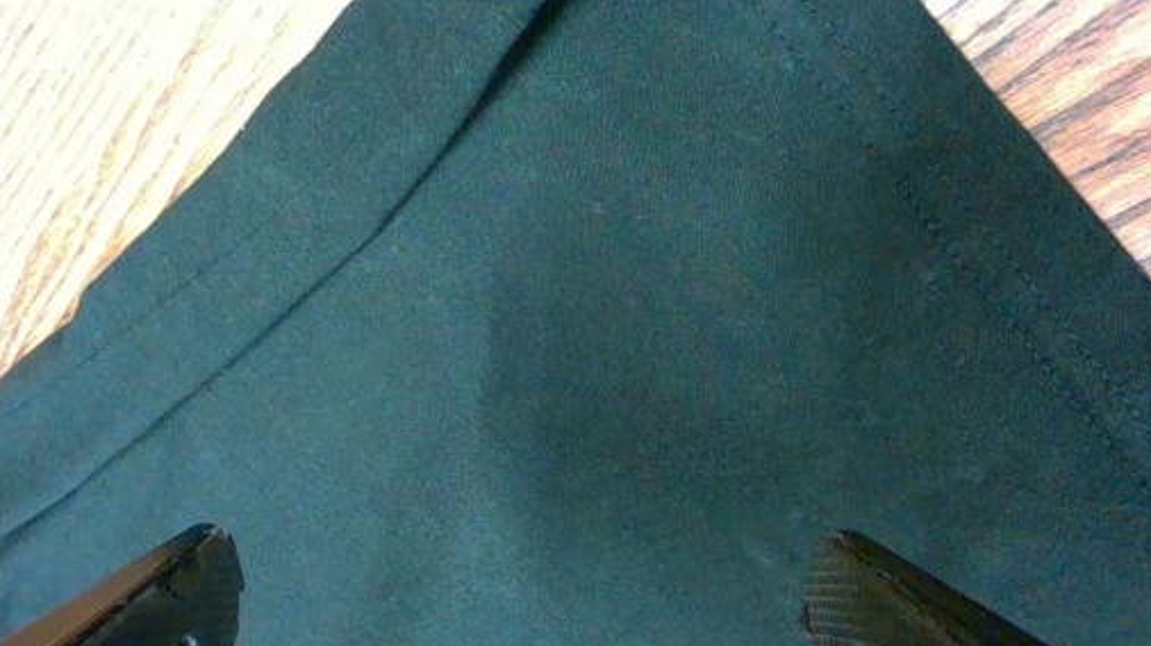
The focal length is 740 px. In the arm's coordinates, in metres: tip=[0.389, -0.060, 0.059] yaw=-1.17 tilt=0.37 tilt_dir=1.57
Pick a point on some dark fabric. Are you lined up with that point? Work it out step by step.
Dark fabric: at (631, 290)
Where the gripper would land: (630, 379)
Offset right in the image ≈ -0.001 m
Offset up in the image ≈ 0.019 m
Image right, in the arm's axes = (cos(yaw), sin(yaw)) = (cos(-1.17), sin(-1.17)) = (0.390, -0.921)
Image up, in the arm's axes = (-sin(yaw), cos(yaw)) = (0.921, 0.390)
Move = offset right × image right + offset up × image up = -0.001 × (0.390, -0.921) + 0.019 × (0.921, 0.390) = (0.017, 0.008) m
Target = tip + move = (0.389, -0.060) + (0.017, 0.008) = (0.406, -0.052) m
Distance to move = √(0.017² + 0.008²) = 0.019 m
Lined up (within 0.02 m)? 0.019 < 0.02, so yes
